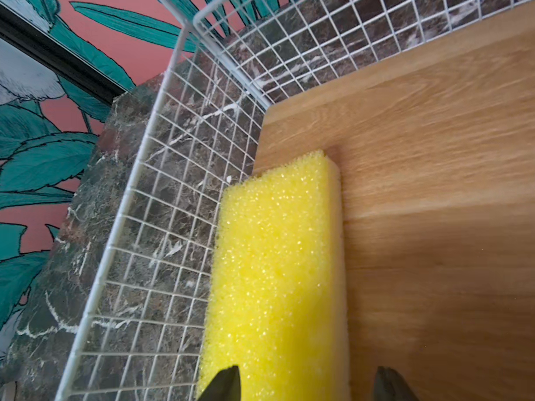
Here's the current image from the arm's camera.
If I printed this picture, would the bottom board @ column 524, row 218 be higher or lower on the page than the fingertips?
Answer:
Higher
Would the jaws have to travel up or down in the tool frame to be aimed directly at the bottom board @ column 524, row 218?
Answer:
Up
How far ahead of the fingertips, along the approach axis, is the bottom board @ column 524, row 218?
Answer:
~0.031 m
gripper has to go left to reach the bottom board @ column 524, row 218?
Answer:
No
